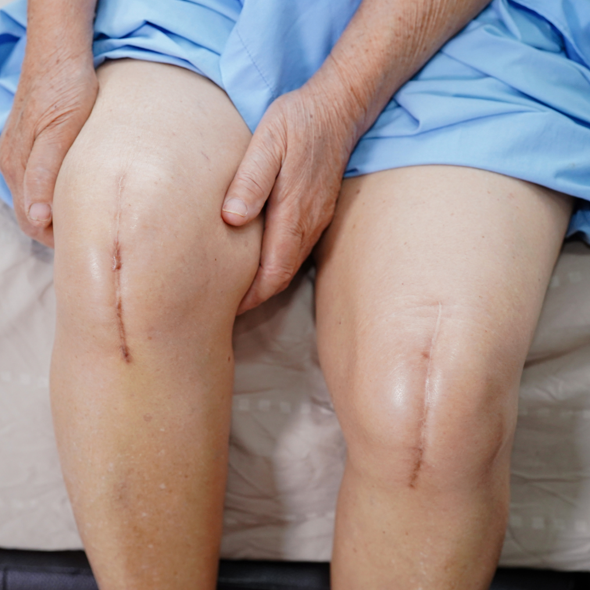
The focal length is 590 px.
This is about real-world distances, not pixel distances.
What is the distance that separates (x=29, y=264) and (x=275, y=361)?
354 millimetres

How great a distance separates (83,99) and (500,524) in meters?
0.63

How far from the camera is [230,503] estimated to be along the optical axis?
2.59ft

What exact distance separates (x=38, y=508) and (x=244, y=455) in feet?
0.96

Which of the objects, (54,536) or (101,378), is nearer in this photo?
(101,378)

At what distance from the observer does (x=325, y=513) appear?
2.62 ft

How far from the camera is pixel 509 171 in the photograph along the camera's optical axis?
2.09ft

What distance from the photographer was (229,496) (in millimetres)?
785

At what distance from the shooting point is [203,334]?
59cm

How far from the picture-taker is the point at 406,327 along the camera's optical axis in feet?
1.83

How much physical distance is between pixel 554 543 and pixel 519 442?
143 millimetres

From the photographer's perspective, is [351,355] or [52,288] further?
[52,288]

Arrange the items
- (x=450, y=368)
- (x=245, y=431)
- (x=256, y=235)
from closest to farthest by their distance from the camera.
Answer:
(x=450, y=368) → (x=256, y=235) → (x=245, y=431)

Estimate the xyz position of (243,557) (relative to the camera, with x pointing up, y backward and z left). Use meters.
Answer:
(-0.36, -0.82, 0.07)

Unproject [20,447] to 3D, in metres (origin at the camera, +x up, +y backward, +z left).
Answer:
(-0.20, -0.79, 0.36)

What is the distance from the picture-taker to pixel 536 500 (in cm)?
78

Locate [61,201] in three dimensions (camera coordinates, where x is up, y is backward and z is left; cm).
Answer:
(9, -59, 23)

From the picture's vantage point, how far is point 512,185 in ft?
2.10

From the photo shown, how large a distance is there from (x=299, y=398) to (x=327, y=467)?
98 millimetres

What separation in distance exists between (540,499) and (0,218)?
0.81 m

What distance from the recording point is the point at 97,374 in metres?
0.58

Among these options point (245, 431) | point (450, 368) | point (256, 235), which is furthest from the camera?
point (245, 431)

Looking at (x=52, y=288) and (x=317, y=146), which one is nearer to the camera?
(x=317, y=146)
